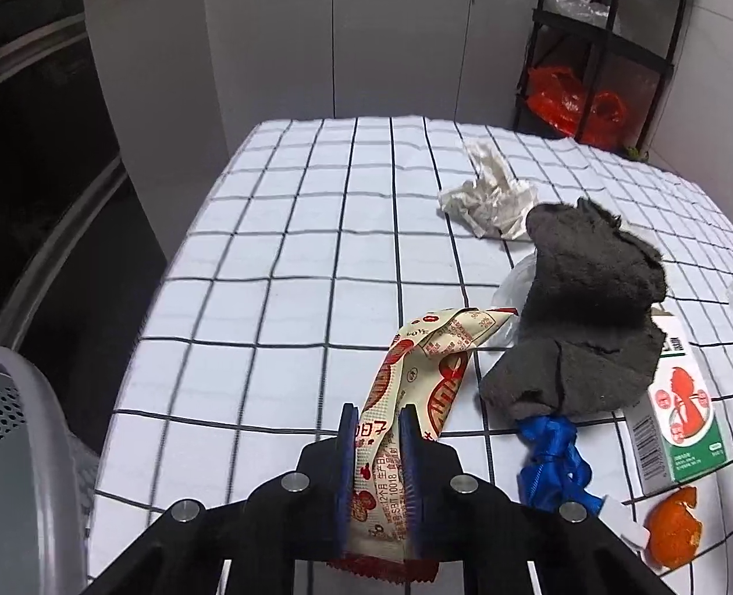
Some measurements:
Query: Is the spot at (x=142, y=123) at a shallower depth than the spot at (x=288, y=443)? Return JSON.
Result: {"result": false}
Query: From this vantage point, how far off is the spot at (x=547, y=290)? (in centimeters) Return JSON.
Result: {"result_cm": 14.9}
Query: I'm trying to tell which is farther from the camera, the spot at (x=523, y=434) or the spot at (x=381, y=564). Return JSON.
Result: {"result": "spot at (x=523, y=434)"}
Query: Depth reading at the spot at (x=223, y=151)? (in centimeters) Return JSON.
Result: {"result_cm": 99.1}
